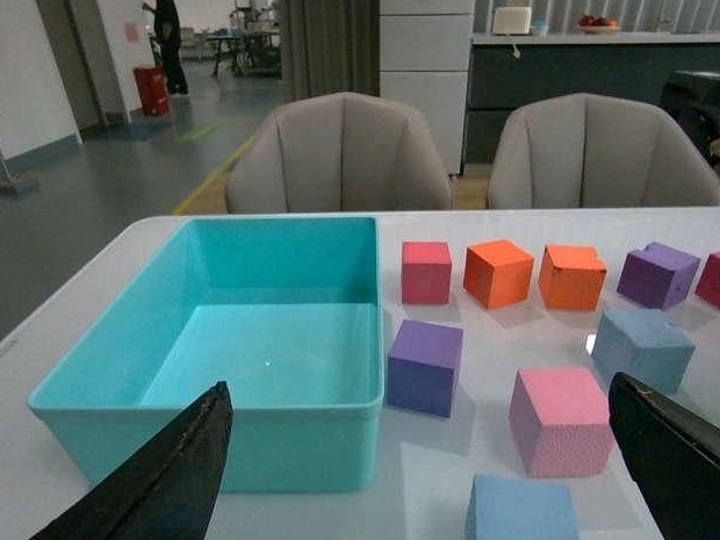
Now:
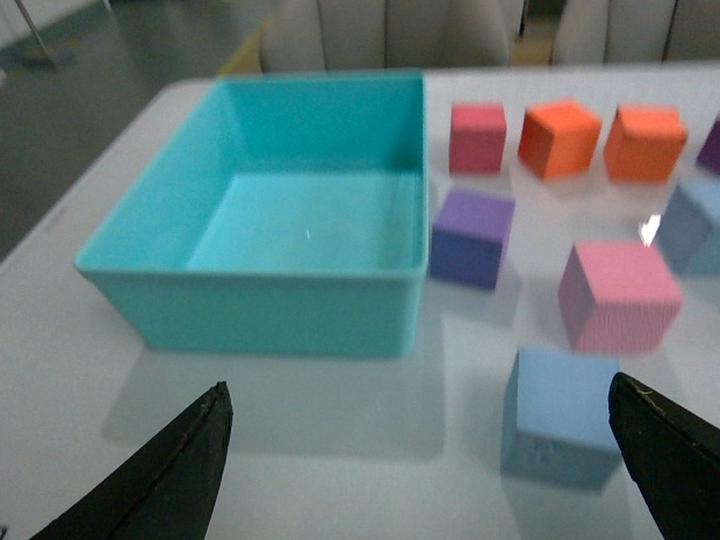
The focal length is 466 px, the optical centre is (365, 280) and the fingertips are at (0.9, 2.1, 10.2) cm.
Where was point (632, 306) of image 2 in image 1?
[576, 428]
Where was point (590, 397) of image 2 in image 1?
[546, 525]
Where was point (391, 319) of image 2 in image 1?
[351, 451]
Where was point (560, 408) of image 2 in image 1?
[518, 537]
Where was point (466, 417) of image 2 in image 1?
out of view
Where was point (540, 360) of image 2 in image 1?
[496, 488]
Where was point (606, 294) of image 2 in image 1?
[552, 418]
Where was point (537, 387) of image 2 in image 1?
[494, 517]
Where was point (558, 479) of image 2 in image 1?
out of view
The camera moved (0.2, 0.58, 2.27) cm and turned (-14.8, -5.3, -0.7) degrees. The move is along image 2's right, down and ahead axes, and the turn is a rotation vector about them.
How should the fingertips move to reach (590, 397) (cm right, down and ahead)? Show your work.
In image 1: (546, 525)
Lens distortion: small
Without the rotation = (546, 525) rotated by (14.8, 5.3, 0.7) degrees = (575, 395)
Disparity in x = 575 − 590 = -15 px
Pixels from centre = 575 − 365 = 210 px
Depth = (focal length × move right − pixels from centre × move ahead) / disparity = (466 × 0.2 − 210 × 2.27) / (-15) = (93.2 − 476.7) / (-15) = -383.5 / (-15) = 25.6 cm
Right of the camera ≈ 12.5 cm
Down from the camera ≈ 6.5 cm
From the fingertips = (right, down, depth) − fingertips = (12.5, 6.5, 25.6) − (0.9, 2.1, 10.2) = (11.6, 4.4, 15.4) cm
Would closing now pinch that exact spot? no
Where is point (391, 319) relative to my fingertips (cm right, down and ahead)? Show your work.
In image 1: (351, 451)
Lens distortion: small
Without the rotation = (351, 451) rotated by (14.8, 5.3, 0.7) degrees = (393, 324)
Disparity in y = 324 − 319 = 5 px, too small to triangulate
Depth ≈ 31.4 cm
Right of the camera = (x − centre x) × depth / focal length = (391 − 365) × 31.4 / 466 = 1.8 cm
Down from the camera = (y − centre y) × depth / focal length = (319 − 280) × 31.4 / 466 = 2.6 cm
From the fingertips = (right, down, depth) − fingertips = (1.8, 2.6, 31.4) − (0.9, 2.1, 10.2) = (0.9, 0.5, 21.2) cm
Would closing now pinch that exact spot? no
